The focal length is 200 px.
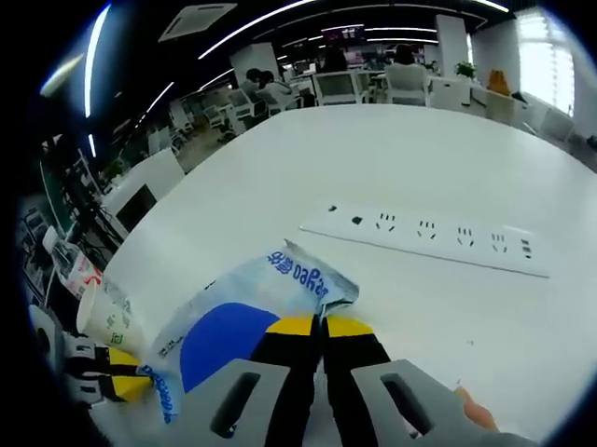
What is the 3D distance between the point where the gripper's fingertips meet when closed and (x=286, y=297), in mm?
31

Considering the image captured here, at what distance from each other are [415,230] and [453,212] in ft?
0.194

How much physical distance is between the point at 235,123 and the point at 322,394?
3.564 m

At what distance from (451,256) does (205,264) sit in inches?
10.53

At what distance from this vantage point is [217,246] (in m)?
0.228

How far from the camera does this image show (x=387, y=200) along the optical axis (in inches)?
8.64

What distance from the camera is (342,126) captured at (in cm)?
44.5

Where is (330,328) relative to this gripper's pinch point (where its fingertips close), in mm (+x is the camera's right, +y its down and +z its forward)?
(-3, -4, -38)

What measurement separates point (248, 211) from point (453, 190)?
0.281 meters

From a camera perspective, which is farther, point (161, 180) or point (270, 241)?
point (161, 180)

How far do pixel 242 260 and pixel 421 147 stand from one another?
0.341 metres

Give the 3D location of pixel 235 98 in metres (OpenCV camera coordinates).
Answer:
(-1.252, -2.046, 2.469)

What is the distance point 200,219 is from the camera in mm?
286

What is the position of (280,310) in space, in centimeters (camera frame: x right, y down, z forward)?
(-2.4, 6.0, 12.9)

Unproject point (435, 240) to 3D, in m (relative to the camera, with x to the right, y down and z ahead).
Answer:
(0.117, 0.014, 0.165)

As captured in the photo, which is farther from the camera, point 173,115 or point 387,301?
point 173,115

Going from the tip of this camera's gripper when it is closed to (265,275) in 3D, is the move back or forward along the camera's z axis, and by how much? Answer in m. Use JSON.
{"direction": "forward", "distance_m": 0.022}

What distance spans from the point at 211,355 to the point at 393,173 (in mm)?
297

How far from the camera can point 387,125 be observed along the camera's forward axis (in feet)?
1.332

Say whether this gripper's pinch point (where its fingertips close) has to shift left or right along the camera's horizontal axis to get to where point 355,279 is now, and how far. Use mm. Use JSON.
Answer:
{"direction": "right", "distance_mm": 24}

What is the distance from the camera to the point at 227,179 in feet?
1.209

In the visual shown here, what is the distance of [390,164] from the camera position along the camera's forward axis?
0.274 meters

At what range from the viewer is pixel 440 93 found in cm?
169.7

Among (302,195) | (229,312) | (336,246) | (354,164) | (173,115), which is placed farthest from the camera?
(173,115)

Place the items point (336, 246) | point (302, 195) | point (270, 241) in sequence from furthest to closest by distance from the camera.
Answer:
point (302, 195), point (270, 241), point (336, 246)

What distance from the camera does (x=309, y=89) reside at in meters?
2.394
